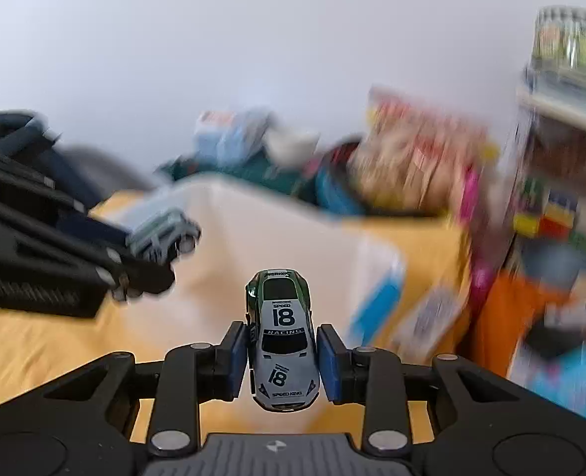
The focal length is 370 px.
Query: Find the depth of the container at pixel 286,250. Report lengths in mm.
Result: Approximately 413 millimetres
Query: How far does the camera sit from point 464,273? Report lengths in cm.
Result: Approximately 46.1 centimetres
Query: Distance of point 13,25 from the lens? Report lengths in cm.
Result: Approximately 92.0 centimetres
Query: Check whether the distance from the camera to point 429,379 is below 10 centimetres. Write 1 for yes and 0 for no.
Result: 1
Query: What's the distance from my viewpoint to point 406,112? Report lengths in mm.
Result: Approximately 635 millimetres
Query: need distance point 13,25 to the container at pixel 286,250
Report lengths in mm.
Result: Approximately 1415 millimetres
